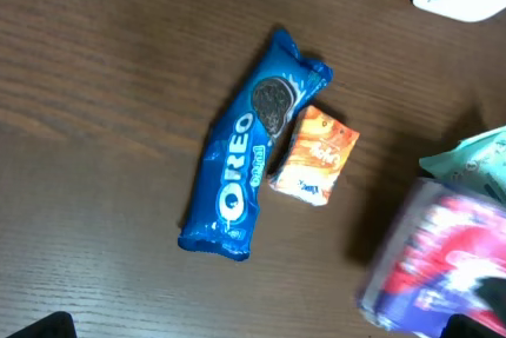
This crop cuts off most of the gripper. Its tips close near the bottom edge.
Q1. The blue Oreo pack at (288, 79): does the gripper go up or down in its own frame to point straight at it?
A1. In the gripper's own frame, the vertical direction toward the blue Oreo pack at (288, 79) is up.

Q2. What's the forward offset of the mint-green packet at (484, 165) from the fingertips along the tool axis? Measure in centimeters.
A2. Still 26.3 centimeters.

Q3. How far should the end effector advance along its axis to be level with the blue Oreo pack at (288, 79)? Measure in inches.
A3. Approximately 9.7 inches.

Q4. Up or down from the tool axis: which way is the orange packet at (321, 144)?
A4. In the end effector's frame, pointing straight at the orange packet at (321, 144) requires the gripper to move down.

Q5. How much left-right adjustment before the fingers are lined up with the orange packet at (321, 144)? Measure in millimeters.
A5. 54 millimeters to the right or so.

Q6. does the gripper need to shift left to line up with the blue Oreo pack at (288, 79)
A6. No

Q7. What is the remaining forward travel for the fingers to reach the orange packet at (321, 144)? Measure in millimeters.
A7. Estimated 233 millimeters.

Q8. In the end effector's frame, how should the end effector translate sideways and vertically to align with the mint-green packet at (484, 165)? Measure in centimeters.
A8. It's 21.3 centimeters to the right and 5.5 centimeters down in the gripper's frame.

